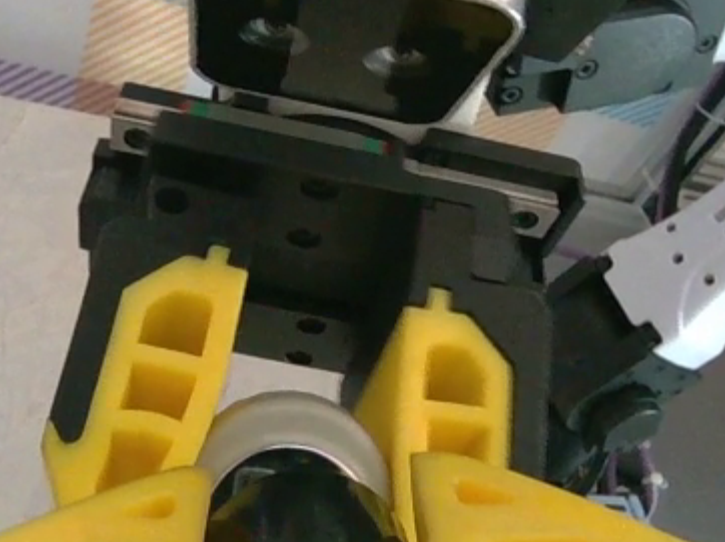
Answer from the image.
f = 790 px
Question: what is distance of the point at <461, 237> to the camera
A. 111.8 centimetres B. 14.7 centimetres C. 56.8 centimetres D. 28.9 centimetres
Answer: B

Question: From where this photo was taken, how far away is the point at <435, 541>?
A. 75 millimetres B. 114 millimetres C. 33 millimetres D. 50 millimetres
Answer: A

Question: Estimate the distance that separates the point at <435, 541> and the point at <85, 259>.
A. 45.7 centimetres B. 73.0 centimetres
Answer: A

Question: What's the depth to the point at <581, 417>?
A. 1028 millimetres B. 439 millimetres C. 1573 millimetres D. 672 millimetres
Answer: B

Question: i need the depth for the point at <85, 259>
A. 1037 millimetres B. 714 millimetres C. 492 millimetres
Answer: C

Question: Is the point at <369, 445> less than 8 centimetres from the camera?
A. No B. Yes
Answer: A

